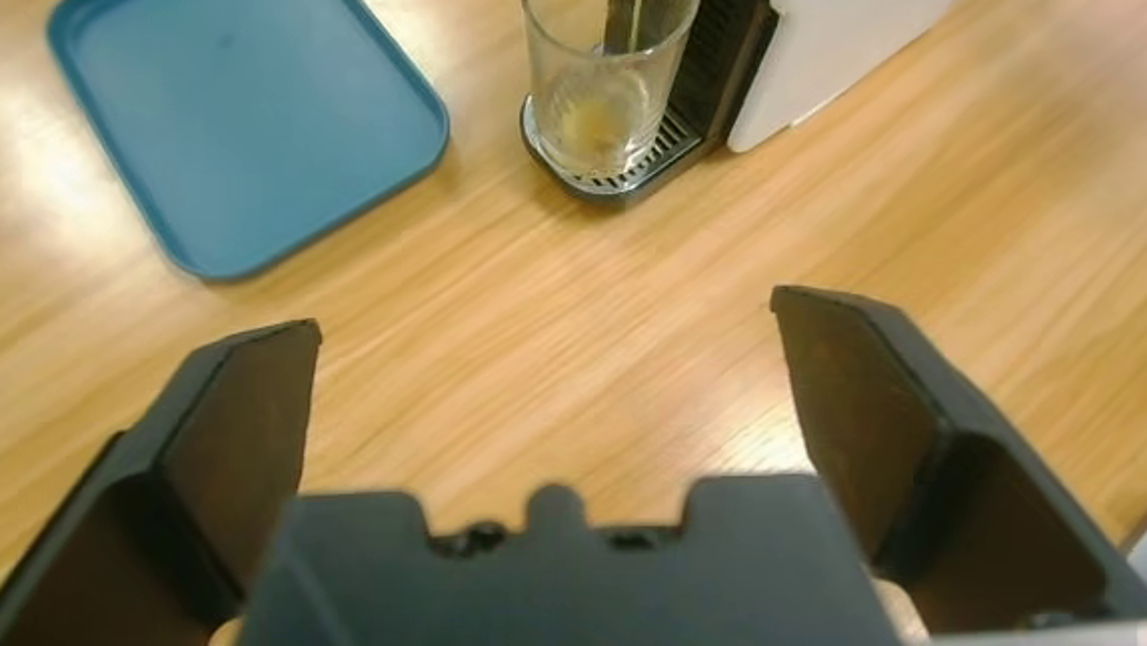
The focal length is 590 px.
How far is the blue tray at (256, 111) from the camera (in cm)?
34.3
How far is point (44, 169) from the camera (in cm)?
33.5
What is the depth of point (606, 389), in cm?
30.1
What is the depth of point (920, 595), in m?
0.083
